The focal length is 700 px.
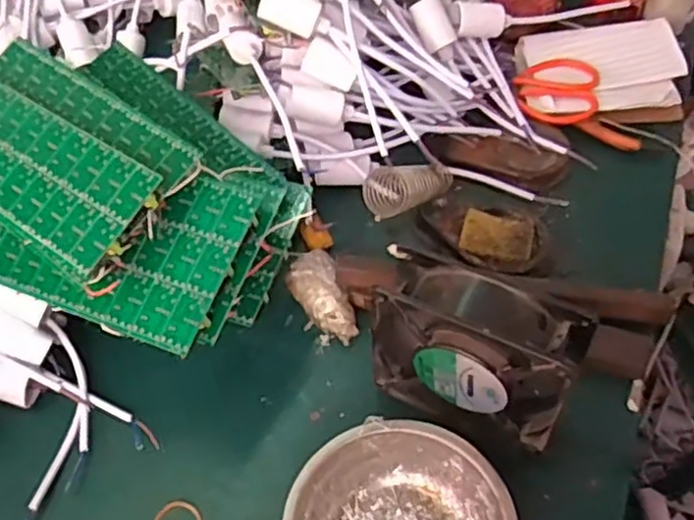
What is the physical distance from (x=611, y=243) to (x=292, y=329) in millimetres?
326

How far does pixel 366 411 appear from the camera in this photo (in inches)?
18.76

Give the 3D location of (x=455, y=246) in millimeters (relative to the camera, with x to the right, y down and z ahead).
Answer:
(84, -10, 547)

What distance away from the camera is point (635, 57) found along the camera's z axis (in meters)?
0.683

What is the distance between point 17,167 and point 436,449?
32.0 cm

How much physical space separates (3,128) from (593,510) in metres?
0.453

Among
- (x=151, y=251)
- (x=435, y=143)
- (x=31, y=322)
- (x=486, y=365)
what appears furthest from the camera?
(x=435, y=143)

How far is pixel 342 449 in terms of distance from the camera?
1.389ft

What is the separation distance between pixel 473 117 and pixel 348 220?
0.506ft

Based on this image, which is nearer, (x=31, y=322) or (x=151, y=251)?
(x=151, y=251)

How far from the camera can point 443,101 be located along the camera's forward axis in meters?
0.601

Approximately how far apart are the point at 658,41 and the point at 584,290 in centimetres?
29.4

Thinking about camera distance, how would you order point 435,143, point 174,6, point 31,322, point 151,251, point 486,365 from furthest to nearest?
point 174,6 → point 435,143 → point 31,322 → point 151,251 → point 486,365

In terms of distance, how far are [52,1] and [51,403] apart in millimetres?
413

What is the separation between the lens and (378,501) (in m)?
0.431

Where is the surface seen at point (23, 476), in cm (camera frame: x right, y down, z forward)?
(-21.5, 14.4, 45.0)

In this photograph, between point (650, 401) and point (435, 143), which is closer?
point (435, 143)

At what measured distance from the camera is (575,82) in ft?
2.147

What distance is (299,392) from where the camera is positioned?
1.600 feet

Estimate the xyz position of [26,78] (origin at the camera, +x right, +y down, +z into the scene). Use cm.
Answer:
(-23.2, -13.0, 50.4)

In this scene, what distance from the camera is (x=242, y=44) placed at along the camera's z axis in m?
0.585

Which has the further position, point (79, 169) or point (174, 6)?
point (174, 6)

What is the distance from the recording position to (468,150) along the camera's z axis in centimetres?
60.5
